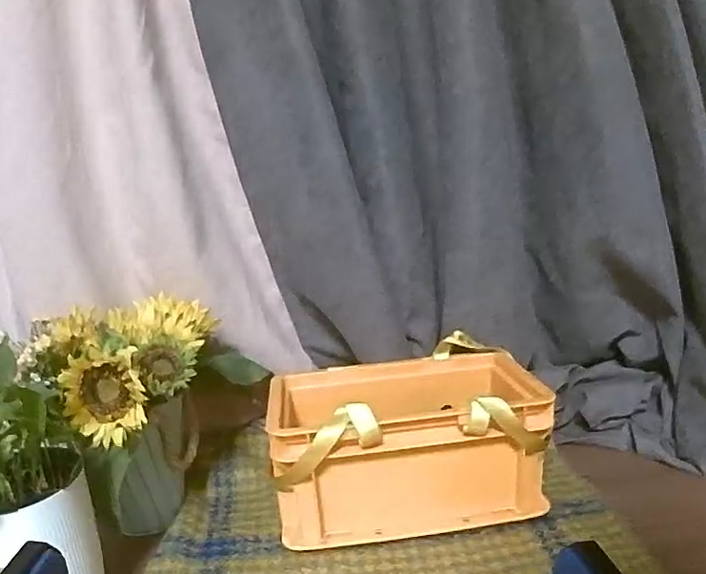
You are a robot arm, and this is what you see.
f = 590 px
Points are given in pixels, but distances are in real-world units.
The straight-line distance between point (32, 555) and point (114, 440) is 467 millimeters.
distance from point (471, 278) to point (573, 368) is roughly 227 millimeters
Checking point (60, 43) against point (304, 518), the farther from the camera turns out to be point (60, 43).
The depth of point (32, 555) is 86 millimeters.
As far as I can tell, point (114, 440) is 511 millimeters from the camera.
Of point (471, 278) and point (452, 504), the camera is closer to point (452, 504).
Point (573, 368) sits 810 millimeters from the camera.
